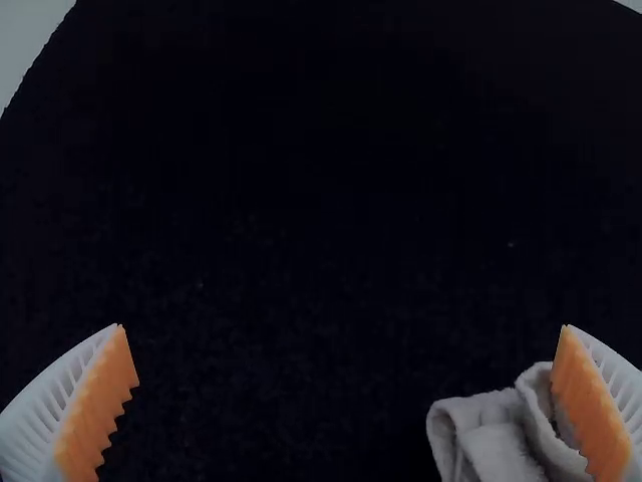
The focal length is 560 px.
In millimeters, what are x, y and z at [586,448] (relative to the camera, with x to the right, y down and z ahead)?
(50, 42, 100)

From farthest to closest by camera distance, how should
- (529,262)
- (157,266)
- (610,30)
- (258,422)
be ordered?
(610,30) > (529,262) > (157,266) > (258,422)

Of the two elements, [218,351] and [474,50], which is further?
[474,50]

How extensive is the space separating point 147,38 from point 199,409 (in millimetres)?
276

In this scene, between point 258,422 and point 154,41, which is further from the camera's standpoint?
point 154,41

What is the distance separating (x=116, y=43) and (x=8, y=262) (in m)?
0.197

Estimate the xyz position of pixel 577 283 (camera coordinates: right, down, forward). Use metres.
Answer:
(0.136, 0.020, 0.306)

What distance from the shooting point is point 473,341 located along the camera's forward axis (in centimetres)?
26.5

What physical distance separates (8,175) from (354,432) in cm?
23.2

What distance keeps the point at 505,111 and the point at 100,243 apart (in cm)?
30.0

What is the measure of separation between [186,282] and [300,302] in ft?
0.178

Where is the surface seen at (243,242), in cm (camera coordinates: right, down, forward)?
(-5.2, -0.4, 26.7)

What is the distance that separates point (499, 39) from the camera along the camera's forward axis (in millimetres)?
475

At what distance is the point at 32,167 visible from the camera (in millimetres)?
261

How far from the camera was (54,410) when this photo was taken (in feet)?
0.300

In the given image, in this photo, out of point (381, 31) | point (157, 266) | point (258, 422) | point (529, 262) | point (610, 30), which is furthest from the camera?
point (610, 30)

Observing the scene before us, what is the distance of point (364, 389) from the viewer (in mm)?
236

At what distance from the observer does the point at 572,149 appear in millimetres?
391

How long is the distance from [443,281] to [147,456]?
17.0 cm

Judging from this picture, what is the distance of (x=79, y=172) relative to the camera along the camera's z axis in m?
0.268

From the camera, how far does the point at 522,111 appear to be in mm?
403

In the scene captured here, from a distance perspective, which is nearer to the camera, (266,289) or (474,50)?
(266,289)

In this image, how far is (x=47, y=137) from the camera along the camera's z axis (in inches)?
10.89
